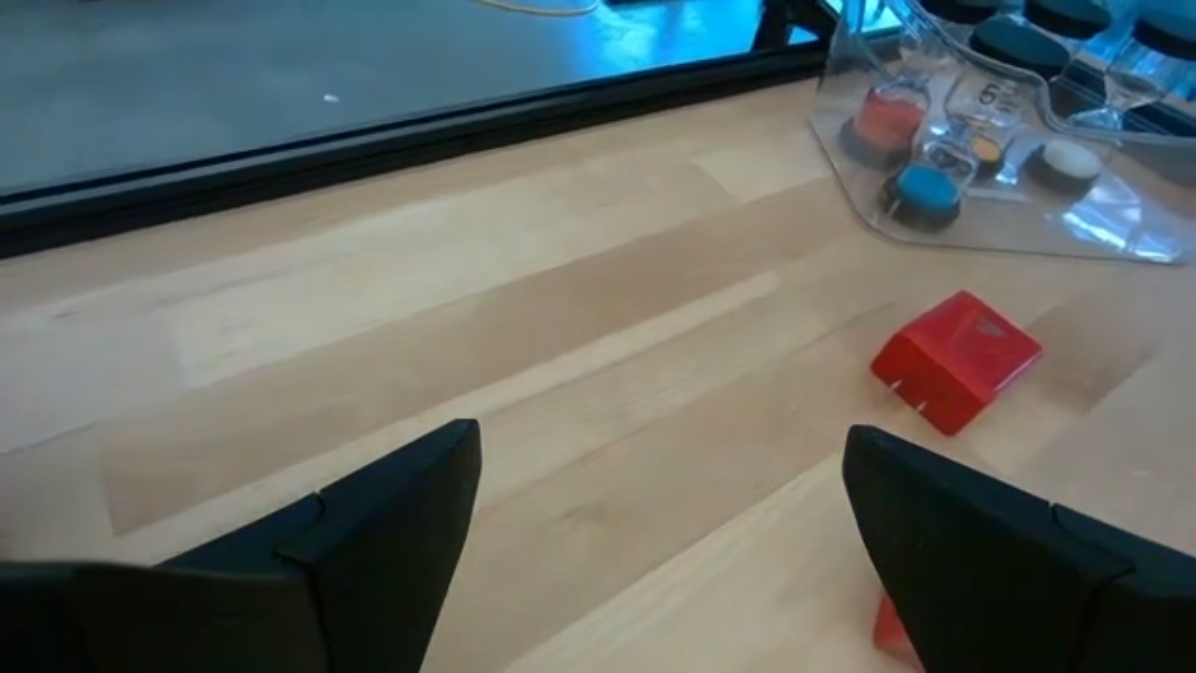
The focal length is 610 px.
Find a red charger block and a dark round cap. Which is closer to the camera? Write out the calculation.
Red charger block: at (961, 352), depth ≈ 25.8 cm
Dark round cap: at (1011, 43), depth ≈ 30.0 cm
Compare the depths: 25.8 < 30.0
Answer: red charger block
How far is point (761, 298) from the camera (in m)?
0.30
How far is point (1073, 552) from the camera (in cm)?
6.2
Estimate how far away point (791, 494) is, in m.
0.23
